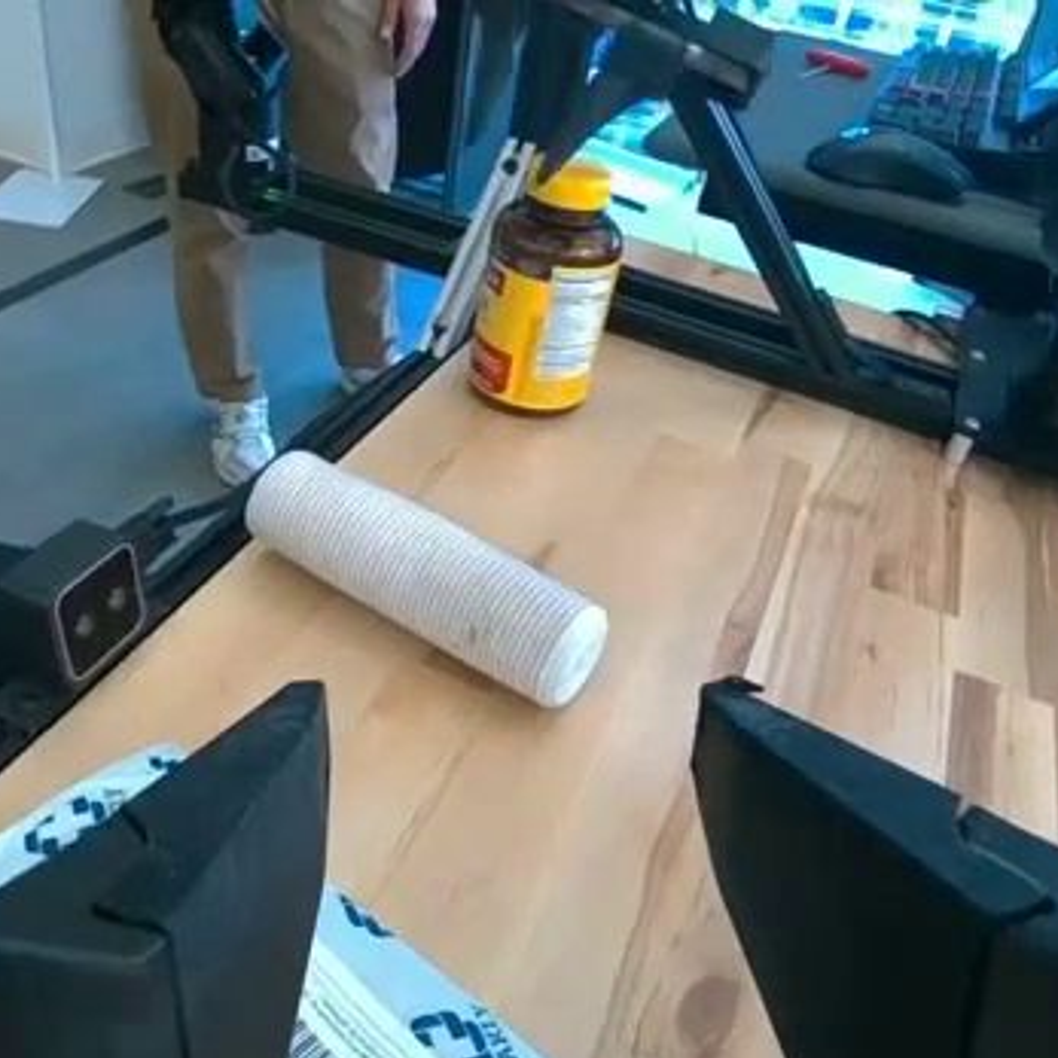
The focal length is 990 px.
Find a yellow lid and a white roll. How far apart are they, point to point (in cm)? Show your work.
Yellow lid: pixel (577, 187), depth ≈ 53.0 cm
White roll: pixel (422, 571), depth ≈ 40.3 cm
Gap across the image ≈ 22.0 cm
Depth gap = 53.0 - 40.3 = 12.7 cm
Distance = √(gap across the image² + depth gap²) = √(22.0² + 12.7²) = 25.4 cm
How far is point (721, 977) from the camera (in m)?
0.321
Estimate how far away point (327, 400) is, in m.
2.035
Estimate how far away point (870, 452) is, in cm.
59.7
